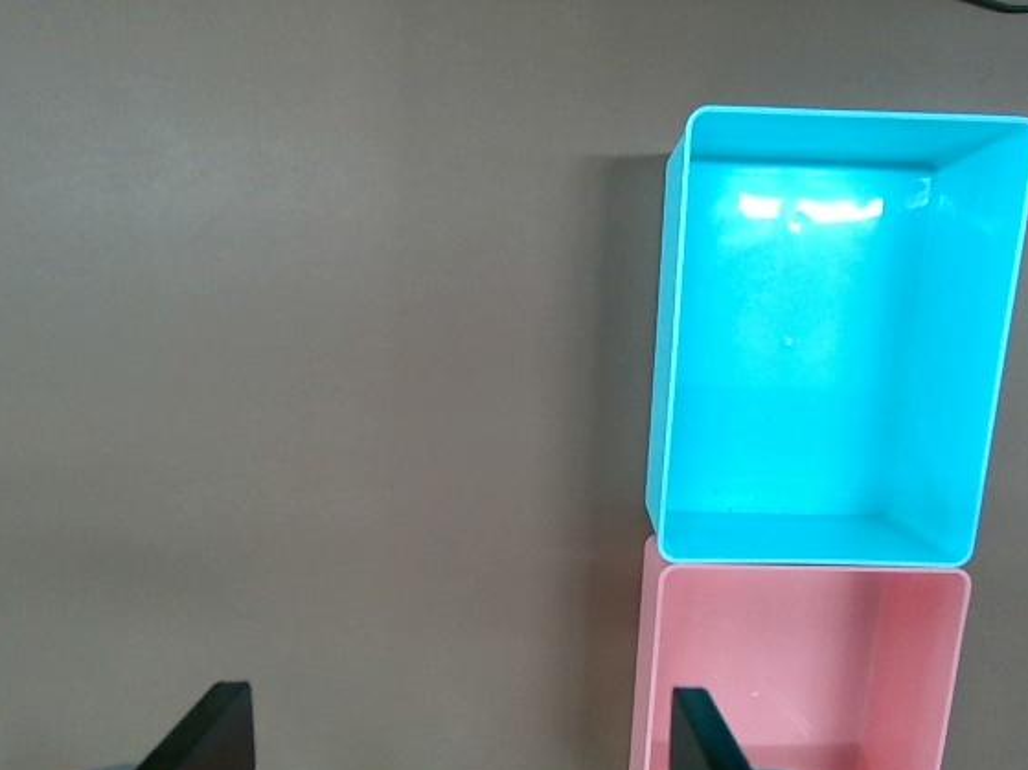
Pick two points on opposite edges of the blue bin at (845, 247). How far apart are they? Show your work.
Physical size ≈ 32.0 cm
Edge pixels: (827, 562), (855, 112)
Apparent size = √((855 − 827)² + (562 − 112)²) = 451 px
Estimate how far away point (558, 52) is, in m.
0.551
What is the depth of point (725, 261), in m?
0.584
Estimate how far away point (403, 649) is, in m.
0.646
